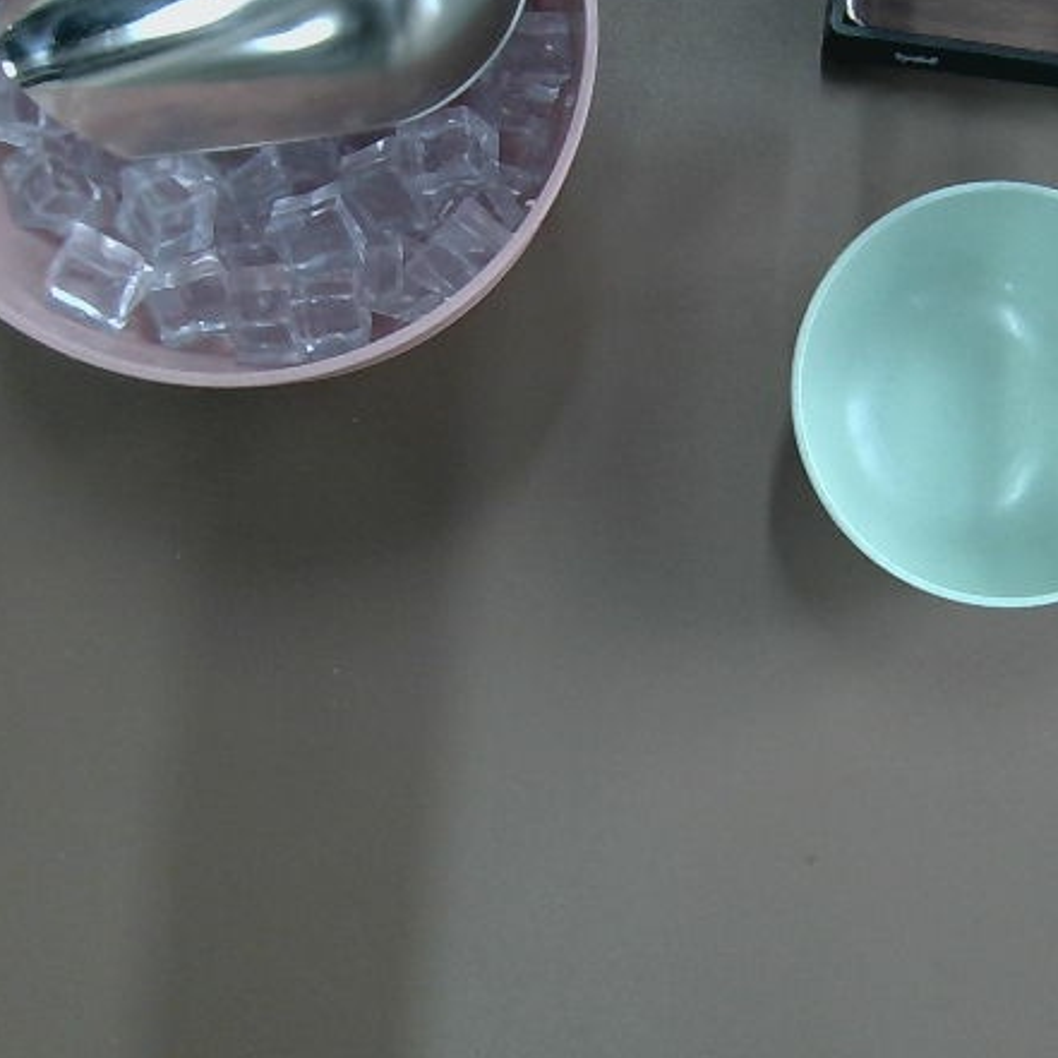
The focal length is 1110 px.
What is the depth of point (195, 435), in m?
0.385
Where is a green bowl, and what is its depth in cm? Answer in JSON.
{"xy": [1001, 375], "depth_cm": 39.6}
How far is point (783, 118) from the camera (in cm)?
40.5
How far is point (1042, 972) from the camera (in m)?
0.393
